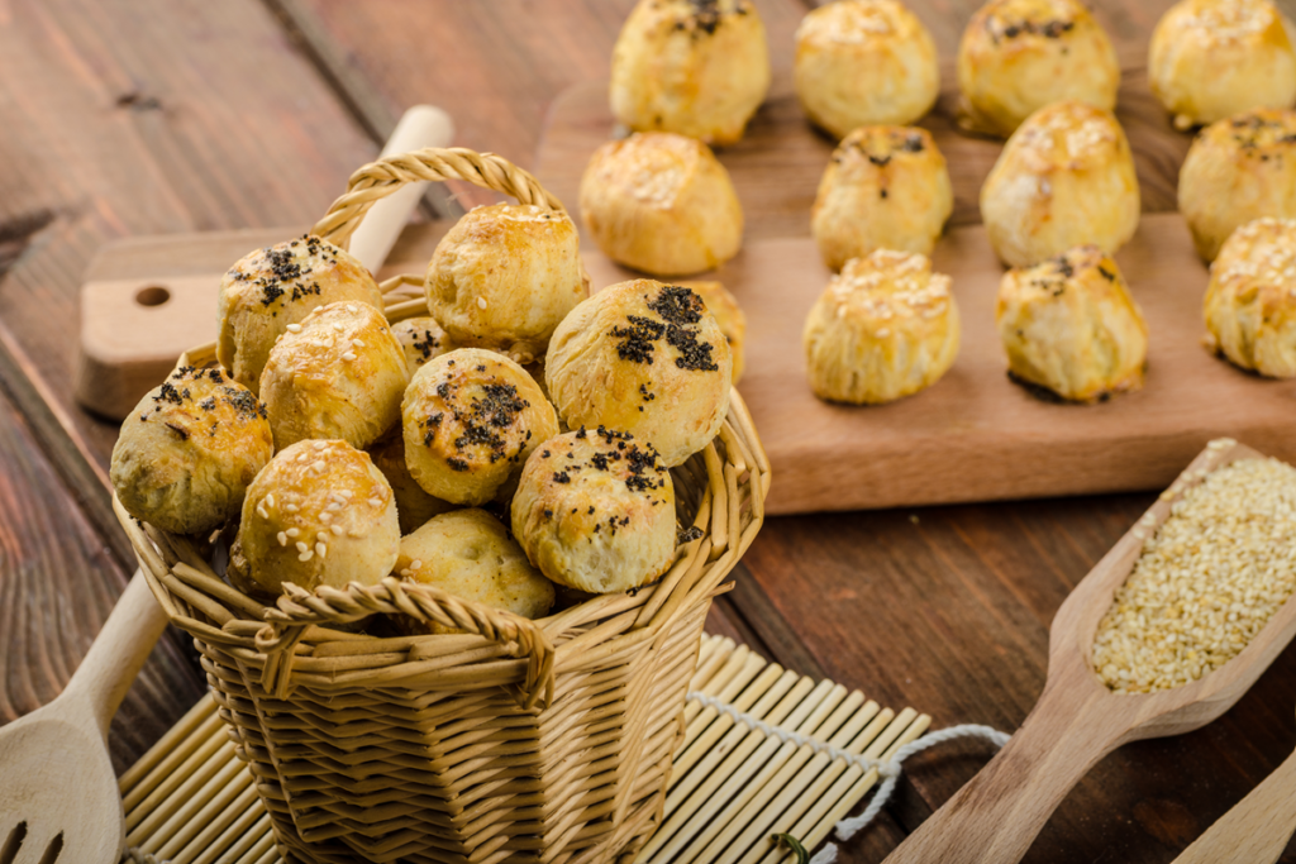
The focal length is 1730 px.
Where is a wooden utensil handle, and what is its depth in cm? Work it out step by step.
Position in the image: (118, 652)
Edges: (91, 710), (148, 583)
Size in the image = sqrt((148 - 91)^2 + (710 - 583)^2) = 139 px
Physical size: about 3.8 cm
Distance = focal length * physical size / size in the image = 1730 * 3.8 / 139 = 47.3 cm
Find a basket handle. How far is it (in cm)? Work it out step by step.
Position in the image: (400, 602)
Edges: (266, 615), (551, 644)
Size in the image = sqrt((551 - 266)^2 + (644 - 615)^2) = 286 px
Physical size: about 5.7 cm
Distance = focal length * physical size / size in the image = 1730 * 5.7 / 286 = 34.5 cm
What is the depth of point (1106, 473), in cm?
54.4
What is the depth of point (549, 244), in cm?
41.9
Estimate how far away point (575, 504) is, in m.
0.37
